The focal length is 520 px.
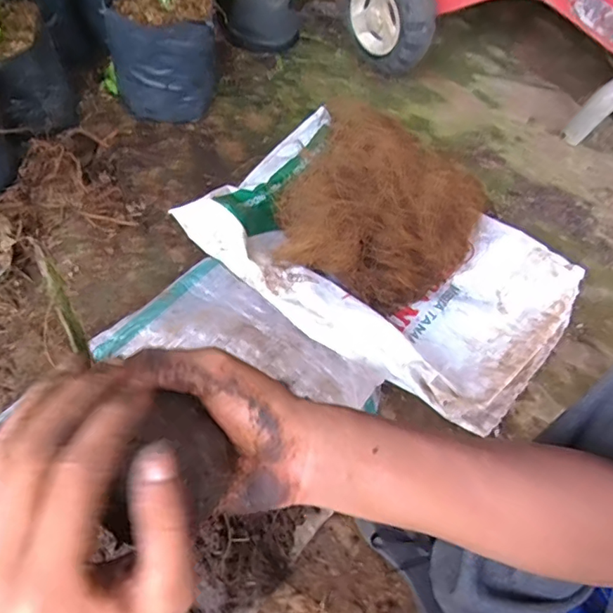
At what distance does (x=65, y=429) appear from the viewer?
0.621 feet

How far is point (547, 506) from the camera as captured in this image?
29.1cm

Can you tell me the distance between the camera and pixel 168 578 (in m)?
0.187

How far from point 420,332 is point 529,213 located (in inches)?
11.31

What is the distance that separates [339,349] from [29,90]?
528 mm

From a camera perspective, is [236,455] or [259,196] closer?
[236,455]

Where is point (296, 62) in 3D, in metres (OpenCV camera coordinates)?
(-0.018, -0.429, 0.918)

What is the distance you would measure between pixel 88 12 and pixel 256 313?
0.544 metres

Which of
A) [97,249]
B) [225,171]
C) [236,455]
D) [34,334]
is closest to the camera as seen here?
[236,455]

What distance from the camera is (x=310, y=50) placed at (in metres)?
0.934

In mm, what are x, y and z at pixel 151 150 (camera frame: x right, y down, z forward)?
(-233, -235, 785)

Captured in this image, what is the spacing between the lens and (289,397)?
257mm

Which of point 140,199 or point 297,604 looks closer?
point 297,604

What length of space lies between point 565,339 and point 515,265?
4.76 inches

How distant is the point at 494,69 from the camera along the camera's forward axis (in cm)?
93.1

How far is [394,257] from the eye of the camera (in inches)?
25.10

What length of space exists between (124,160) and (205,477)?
2.132ft

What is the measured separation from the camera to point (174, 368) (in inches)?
9.59

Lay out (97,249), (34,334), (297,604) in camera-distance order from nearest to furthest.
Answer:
(297,604) → (34,334) → (97,249)

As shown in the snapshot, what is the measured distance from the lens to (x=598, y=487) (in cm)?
29.5

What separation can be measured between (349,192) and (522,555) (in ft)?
1.380

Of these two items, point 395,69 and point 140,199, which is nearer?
point 140,199

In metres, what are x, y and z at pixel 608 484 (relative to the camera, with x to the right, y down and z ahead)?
(0.172, 0.101, 0.297)
